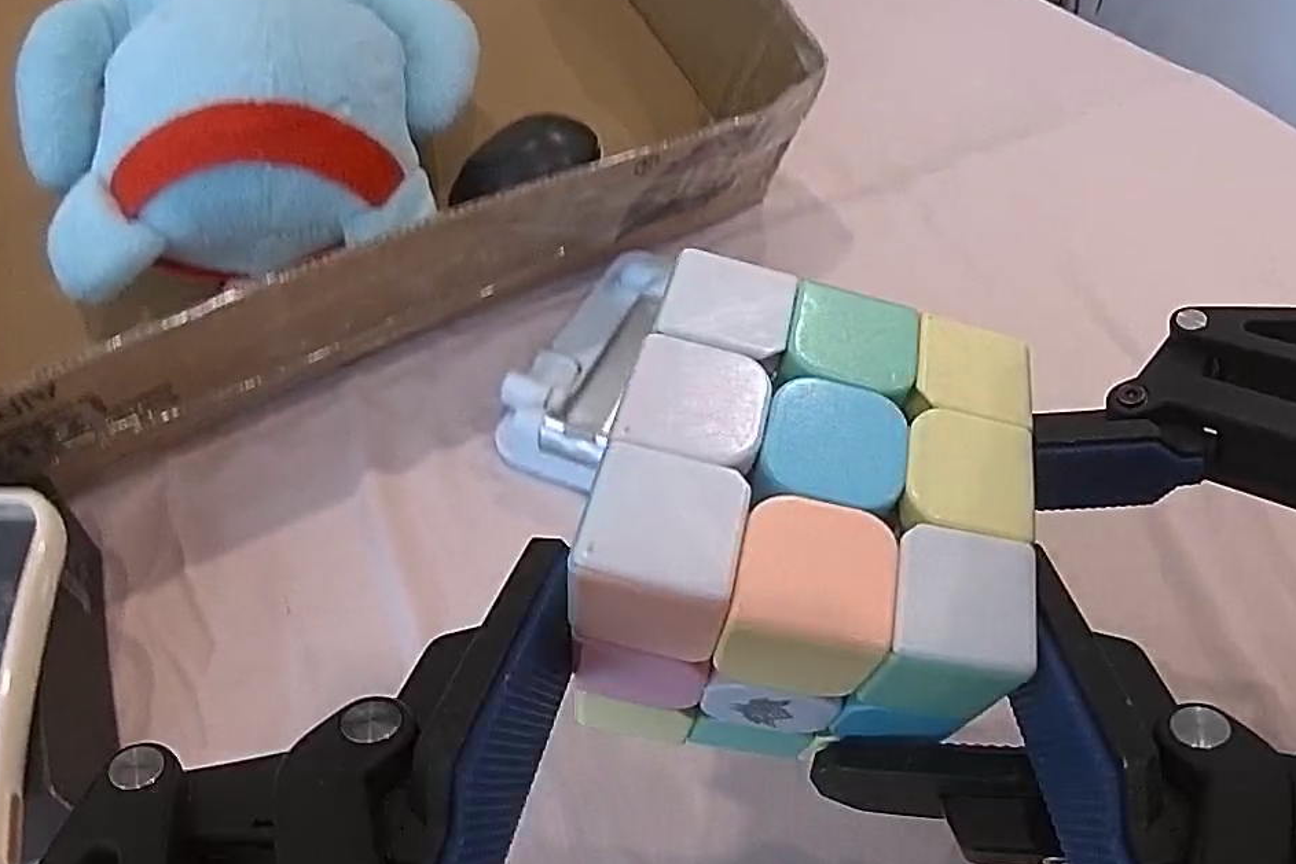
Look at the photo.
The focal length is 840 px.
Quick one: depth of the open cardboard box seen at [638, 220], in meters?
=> 0.307 m
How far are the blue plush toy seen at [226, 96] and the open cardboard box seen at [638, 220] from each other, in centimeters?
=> 15.5 cm
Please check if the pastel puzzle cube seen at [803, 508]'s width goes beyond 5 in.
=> no
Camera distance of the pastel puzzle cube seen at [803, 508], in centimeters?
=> 9.7 cm
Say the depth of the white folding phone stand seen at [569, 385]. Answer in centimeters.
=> 26.1 cm
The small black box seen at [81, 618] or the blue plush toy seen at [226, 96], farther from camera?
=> the blue plush toy
